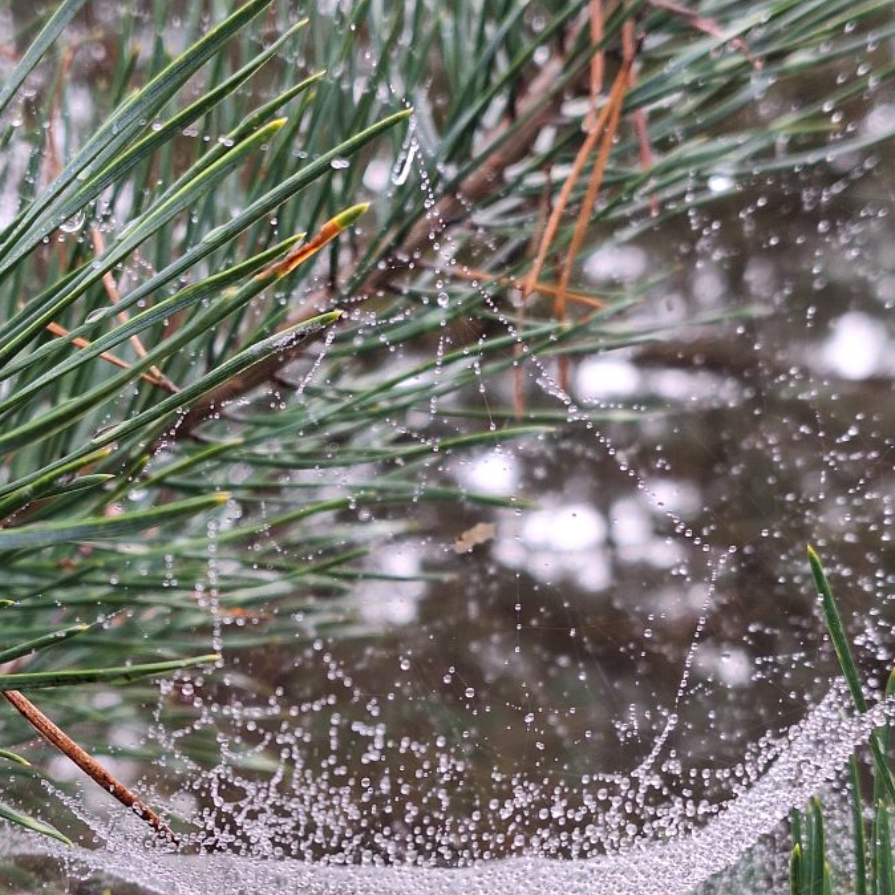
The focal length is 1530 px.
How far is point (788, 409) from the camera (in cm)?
23.5
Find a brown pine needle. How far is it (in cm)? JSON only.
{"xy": [590, 206], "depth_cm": 22.7}
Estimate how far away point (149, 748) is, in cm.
24.3
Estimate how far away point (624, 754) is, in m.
0.214
